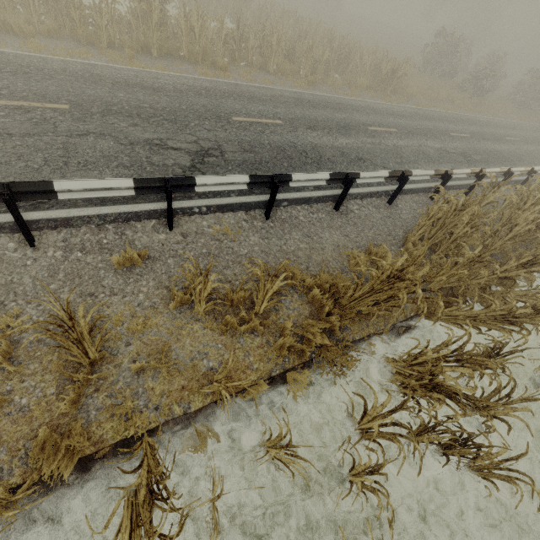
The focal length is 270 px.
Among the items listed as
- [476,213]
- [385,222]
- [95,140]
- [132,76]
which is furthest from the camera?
[132,76]

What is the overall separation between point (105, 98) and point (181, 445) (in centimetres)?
823

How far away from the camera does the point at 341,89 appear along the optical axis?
48.9 feet

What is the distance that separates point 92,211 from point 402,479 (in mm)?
6548

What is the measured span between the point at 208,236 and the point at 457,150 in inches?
500

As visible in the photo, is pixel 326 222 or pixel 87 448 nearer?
pixel 87 448

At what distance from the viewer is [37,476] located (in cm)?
250

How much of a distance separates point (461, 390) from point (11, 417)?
5315mm

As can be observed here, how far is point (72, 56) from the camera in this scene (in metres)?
8.80

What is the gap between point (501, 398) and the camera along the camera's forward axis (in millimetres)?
4102

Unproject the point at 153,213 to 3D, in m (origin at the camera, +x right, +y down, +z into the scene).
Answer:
(-2.16, -1.04, 5.02)

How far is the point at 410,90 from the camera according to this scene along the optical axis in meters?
17.3

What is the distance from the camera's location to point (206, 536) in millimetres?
3156

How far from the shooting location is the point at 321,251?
570cm

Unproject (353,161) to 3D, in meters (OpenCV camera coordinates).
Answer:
(2.62, -3.42, 8.51)

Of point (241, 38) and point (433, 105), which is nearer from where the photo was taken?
point (241, 38)

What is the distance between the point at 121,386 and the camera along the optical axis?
323 centimetres

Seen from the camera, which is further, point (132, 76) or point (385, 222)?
point (132, 76)

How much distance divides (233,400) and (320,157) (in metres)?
7.06

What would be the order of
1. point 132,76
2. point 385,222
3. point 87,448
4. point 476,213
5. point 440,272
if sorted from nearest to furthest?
point 87,448
point 440,272
point 476,213
point 385,222
point 132,76

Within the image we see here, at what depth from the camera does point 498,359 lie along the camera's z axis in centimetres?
448

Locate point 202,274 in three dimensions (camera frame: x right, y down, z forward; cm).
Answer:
(-85, 6, 338)

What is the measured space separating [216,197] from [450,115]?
726 inches
